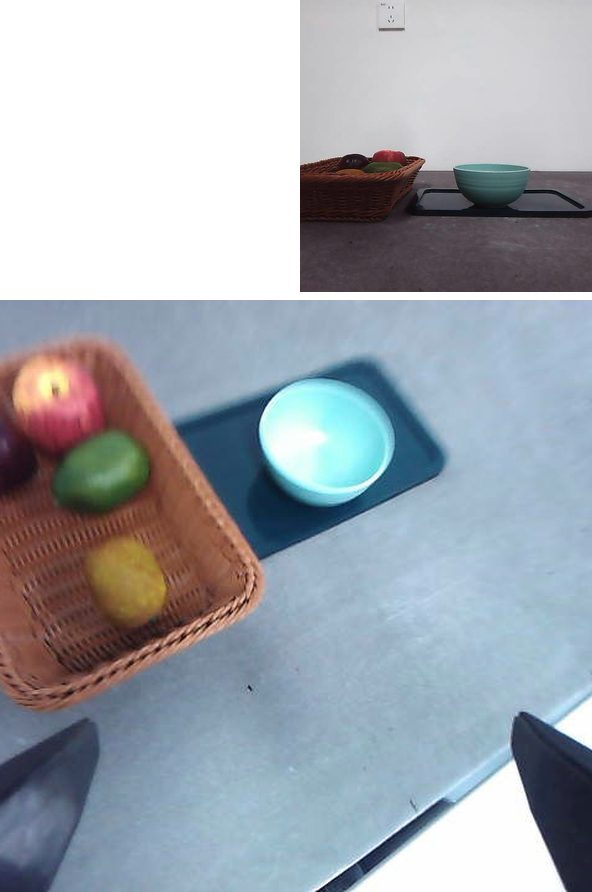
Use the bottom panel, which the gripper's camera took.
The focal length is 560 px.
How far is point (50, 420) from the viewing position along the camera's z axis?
44.8 cm

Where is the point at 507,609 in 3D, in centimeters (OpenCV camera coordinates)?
(20.2, 1.2, 53.1)

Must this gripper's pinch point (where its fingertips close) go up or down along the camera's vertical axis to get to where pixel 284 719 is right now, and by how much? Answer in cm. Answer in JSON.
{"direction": "down", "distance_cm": 7.0}

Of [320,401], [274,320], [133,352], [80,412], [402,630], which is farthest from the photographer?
[274,320]

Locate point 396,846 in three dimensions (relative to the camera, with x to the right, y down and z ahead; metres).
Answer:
(0.077, 0.192, 0.430)

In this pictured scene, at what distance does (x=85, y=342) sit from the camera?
0.494 meters

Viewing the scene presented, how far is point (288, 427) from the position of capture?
54.5cm

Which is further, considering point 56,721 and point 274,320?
point 274,320

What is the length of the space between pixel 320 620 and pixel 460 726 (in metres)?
0.150

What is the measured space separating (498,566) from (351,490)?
0.177 metres

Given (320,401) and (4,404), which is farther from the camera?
(320,401)

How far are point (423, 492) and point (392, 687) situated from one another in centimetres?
21.4

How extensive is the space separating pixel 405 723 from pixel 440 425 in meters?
0.339

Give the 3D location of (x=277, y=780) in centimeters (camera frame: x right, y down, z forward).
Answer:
(-1.5, 14.2, 43.1)

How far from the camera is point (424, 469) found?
1.910 ft

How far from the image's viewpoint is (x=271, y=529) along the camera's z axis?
0.523m

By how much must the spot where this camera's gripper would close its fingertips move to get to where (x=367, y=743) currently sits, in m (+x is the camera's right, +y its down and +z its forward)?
(0.054, 0.090, 0.331)

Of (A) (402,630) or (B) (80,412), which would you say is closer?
(B) (80,412)

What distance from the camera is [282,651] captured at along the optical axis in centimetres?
47.5

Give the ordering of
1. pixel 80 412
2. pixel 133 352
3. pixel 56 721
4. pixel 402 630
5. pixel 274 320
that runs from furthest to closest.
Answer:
1. pixel 274 320
2. pixel 133 352
3. pixel 402 630
4. pixel 80 412
5. pixel 56 721

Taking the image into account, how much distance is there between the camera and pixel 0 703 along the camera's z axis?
42.2 cm

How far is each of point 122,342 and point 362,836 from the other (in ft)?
1.724

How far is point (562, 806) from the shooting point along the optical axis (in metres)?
0.100

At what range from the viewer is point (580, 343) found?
71.2 centimetres

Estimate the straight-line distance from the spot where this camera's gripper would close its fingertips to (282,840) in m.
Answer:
0.328

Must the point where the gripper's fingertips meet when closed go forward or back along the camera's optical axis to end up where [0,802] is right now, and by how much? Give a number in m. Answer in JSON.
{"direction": "back", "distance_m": 0.033}

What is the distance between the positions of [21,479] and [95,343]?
13.5 cm
